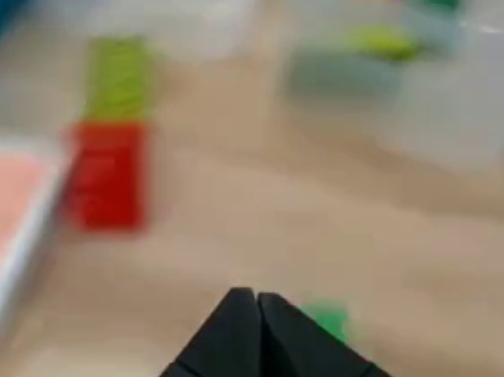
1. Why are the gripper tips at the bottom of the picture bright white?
They aren't white; the gripper tips are black.
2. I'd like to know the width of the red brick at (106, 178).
Maybe 30 millimetres.
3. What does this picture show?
A blurry view of a light tan surface with small red, lime and green block-like objects, some clear containers at the top, and the dark tips of a gripper at the bottom edge.
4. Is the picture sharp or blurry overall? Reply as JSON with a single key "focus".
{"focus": "blurry"}
